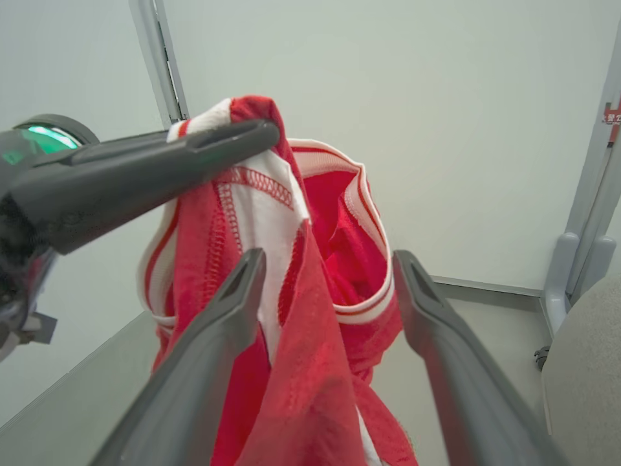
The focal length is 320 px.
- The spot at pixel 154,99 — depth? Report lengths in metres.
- around 0.759 m
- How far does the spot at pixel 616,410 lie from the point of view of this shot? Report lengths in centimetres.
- around 28.2 cm
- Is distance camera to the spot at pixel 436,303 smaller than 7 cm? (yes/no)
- no
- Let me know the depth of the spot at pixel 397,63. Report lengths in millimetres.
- around 642 mm
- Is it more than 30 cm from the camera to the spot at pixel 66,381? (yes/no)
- yes
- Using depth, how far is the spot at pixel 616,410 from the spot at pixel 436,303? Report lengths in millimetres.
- around 358 mm
